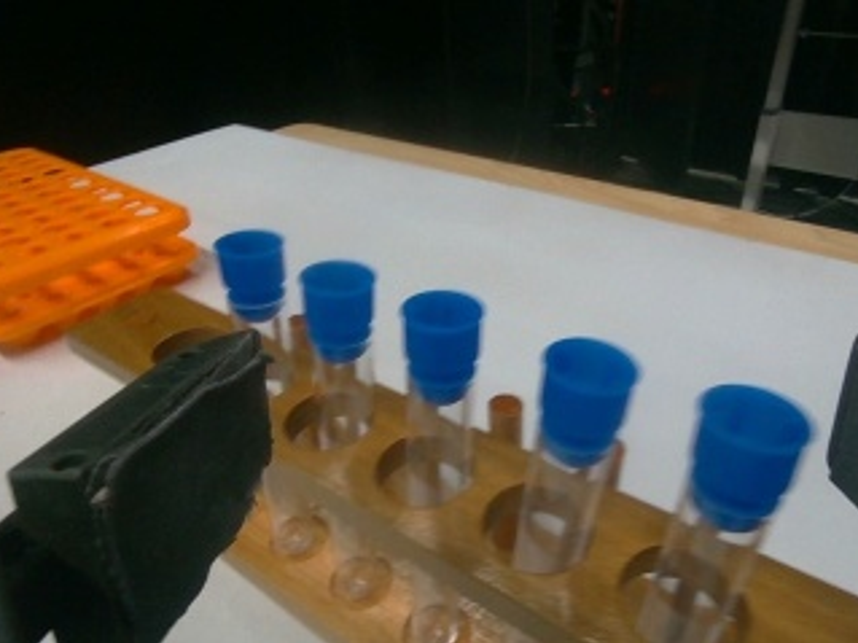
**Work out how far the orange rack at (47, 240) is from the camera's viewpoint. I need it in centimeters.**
33

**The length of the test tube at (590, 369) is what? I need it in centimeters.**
4

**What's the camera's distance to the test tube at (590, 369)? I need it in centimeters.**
10

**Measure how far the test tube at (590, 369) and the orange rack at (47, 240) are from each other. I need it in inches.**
14

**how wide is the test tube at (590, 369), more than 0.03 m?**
No

